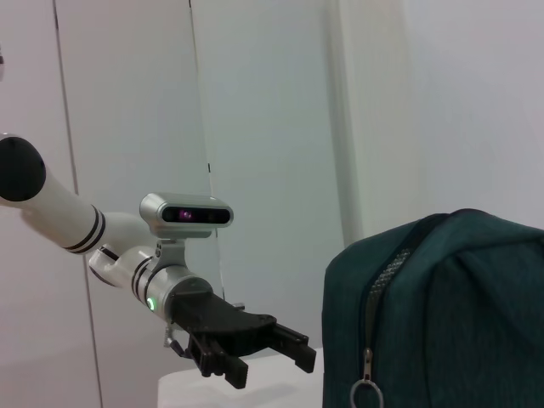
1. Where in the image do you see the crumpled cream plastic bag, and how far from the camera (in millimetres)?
Crumpled cream plastic bag not visible.
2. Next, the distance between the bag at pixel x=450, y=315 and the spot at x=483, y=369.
44 mm.
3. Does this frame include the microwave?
Nope.
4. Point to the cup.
No cup visible.
